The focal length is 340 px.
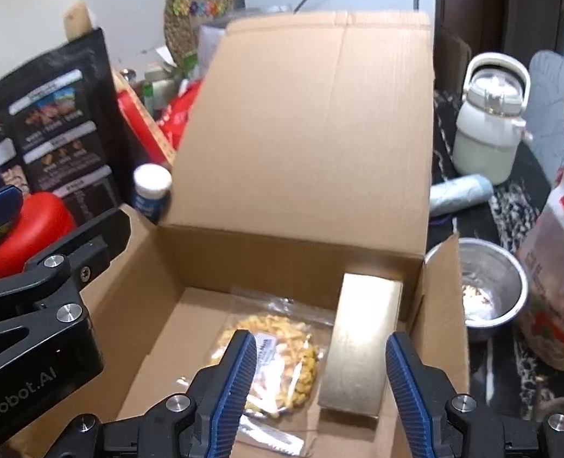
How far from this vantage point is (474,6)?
242.2cm

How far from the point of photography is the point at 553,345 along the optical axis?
197mm

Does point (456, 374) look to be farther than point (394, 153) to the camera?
No

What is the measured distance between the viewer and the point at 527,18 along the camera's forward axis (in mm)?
1983

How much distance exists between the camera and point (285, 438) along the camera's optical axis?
0.701 ft

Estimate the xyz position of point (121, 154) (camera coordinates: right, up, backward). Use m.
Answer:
(-0.161, 0.075, -0.301)

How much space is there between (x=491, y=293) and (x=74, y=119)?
43.5 cm

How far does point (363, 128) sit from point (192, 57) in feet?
1.280

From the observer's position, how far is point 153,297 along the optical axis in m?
0.294

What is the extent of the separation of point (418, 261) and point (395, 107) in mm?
129

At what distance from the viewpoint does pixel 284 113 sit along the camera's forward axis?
283 mm

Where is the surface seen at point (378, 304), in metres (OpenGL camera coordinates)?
(0.068, -0.054, -0.226)

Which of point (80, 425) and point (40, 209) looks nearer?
point (80, 425)

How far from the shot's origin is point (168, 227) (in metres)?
0.292

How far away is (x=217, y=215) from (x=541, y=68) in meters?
0.710

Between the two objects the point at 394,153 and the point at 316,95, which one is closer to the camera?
the point at 394,153

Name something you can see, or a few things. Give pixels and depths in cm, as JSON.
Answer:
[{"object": "wrapped yellow waffle", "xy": [273, 361], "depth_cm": 24.1}, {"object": "white kettle", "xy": [490, 123], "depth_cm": 36.0}, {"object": "steel bowl", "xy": [485, 286], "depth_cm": 27.9}, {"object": "open cardboard box", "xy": [317, 139], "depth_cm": 26.8}, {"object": "gold box", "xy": [362, 345], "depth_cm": 21.6}]

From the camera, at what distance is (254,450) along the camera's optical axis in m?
0.213
